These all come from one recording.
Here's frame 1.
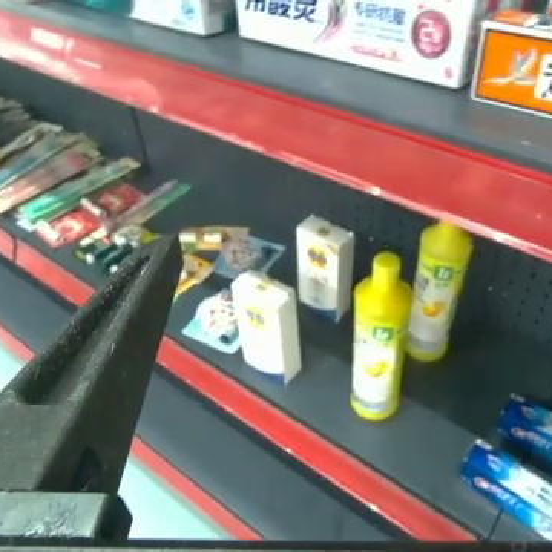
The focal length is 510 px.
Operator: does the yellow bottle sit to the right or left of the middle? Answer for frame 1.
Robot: right
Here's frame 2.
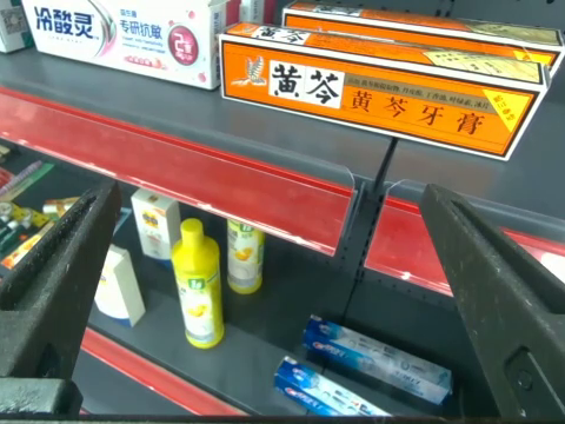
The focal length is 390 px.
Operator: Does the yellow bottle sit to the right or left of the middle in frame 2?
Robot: left
